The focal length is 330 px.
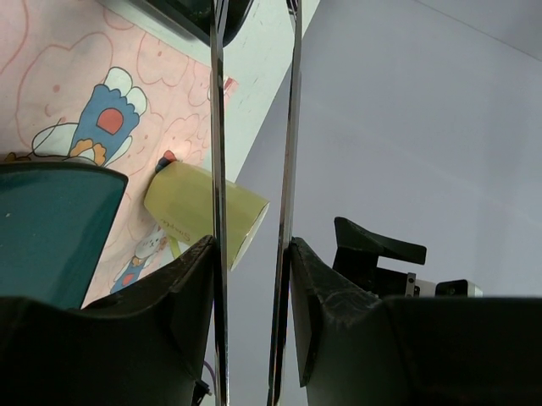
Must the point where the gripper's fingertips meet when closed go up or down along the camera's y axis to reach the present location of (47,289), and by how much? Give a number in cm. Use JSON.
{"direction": "down", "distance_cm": 4.1}

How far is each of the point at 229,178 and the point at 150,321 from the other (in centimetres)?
56.4

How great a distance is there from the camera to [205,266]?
0.118 metres

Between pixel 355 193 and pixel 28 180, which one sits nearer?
pixel 28 180

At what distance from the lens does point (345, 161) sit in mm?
701

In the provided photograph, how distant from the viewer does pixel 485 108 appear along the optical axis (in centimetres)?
63.2

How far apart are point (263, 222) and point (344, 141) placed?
24.9 cm

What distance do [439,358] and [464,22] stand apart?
0.773m

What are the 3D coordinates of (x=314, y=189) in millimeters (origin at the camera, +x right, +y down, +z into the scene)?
(109, -36, 724)

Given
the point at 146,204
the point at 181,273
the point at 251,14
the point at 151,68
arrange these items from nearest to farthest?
the point at 181,273
the point at 151,68
the point at 146,204
the point at 251,14

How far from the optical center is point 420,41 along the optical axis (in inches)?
24.97

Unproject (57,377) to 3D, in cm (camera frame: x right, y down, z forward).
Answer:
(-2.7, 2.2, 4.3)

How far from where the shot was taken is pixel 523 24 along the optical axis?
1.952ft

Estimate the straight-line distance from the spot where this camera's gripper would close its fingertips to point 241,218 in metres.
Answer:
0.160

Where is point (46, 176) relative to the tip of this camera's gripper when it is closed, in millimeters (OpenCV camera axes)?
(-107, -32, 19)

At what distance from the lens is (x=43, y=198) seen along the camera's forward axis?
0.578ft

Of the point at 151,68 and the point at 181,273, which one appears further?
the point at 151,68

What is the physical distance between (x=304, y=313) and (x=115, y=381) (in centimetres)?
4.7

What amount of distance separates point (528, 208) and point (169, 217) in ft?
2.276

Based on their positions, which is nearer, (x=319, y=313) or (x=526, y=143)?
(x=319, y=313)

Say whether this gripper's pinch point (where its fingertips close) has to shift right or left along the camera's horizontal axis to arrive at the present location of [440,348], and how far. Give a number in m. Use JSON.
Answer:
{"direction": "right", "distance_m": 0.022}

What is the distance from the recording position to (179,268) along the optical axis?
10.2cm

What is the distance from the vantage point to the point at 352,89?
2.207ft

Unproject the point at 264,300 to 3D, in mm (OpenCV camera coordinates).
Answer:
(0, 227, 798)

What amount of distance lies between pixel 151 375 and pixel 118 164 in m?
0.225

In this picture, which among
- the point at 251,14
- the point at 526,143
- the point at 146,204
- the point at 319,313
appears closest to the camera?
the point at 319,313

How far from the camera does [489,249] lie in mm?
676
